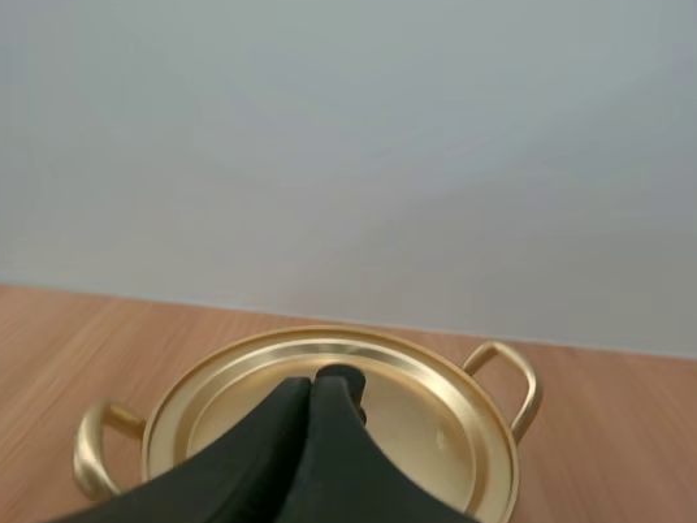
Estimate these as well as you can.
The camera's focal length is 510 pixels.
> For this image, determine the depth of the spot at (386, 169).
39.1 centimetres
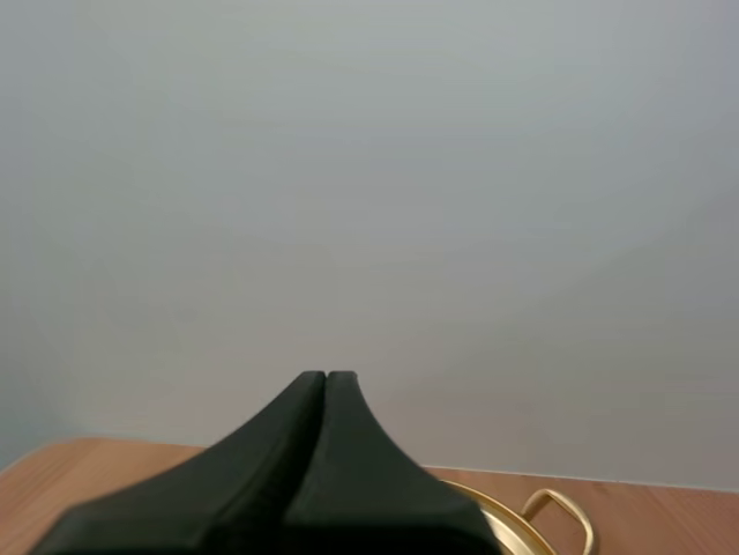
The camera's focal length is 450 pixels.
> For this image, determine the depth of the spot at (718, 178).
36.7 centimetres
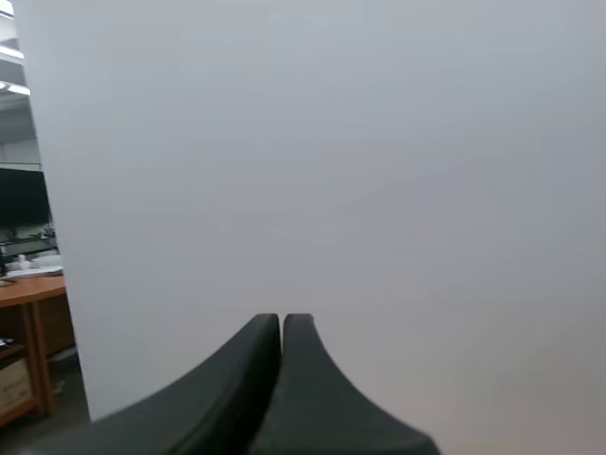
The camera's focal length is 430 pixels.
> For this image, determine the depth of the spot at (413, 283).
40.3 centimetres
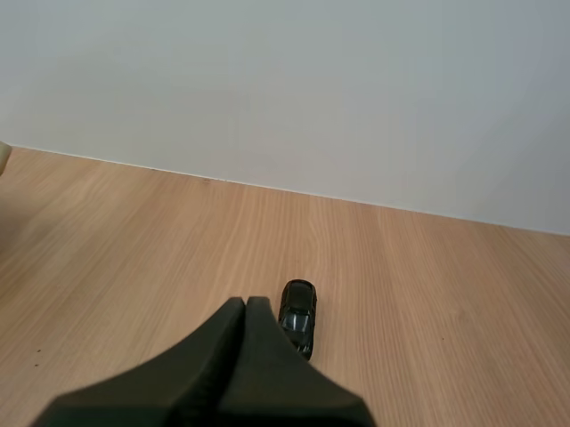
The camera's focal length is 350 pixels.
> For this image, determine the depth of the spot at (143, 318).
25.8 centimetres
